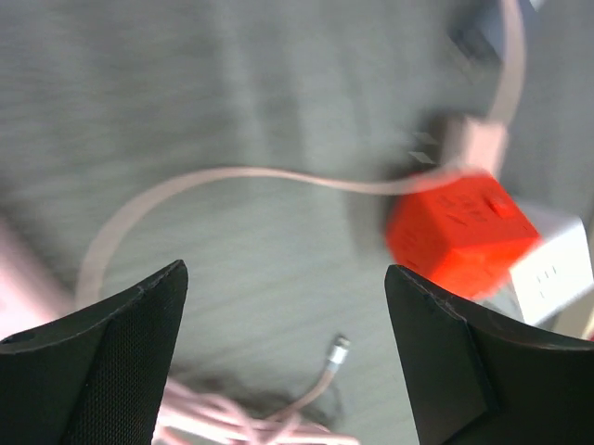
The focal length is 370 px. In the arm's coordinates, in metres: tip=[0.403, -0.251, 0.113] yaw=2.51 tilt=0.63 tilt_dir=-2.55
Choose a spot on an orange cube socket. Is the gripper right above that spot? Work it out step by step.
Orange cube socket: pixel (460, 232)
Going straight down, the gripper lands at: (255, 212)
Gap right in the image ~ 0.104 m
Gap up in the image ~ -0.001 m
Image right, in the arm's axes = (cos(yaw), sin(yaw)) = (cos(2.51), sin(2.51)) = (-0.807, 0.590)
Image up, in the arm's axes = (-sin(yaw), cos(yaw)) = (-0.590, -0.807)
Move = gap right * image right + gap up * image up = 0.104 * (-0.807, 0.590) + (-0.001) * (-0.590, -0.807) = (-0.083, 0.062) m
Target = tip + move = (0.403, -0.251) + (-0.083, 0.062) = (0.320, -0.189) m
Length of the move = sqrt((-0.083)**2 + 0.062**2) = 0.104 m
Lined up (within 0.02 m)? 0.104 >= 0.02, so no
